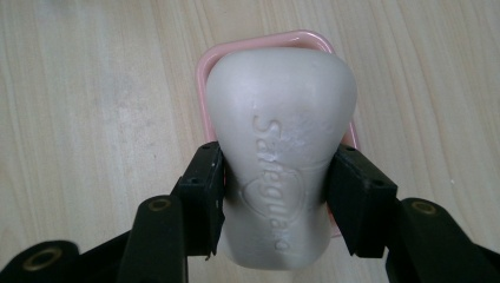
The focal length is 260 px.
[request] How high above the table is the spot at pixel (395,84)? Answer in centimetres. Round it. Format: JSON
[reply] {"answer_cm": 0}
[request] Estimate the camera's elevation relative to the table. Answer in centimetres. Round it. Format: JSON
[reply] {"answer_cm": 18}
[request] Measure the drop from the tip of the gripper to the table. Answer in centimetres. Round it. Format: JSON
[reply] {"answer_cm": 6}
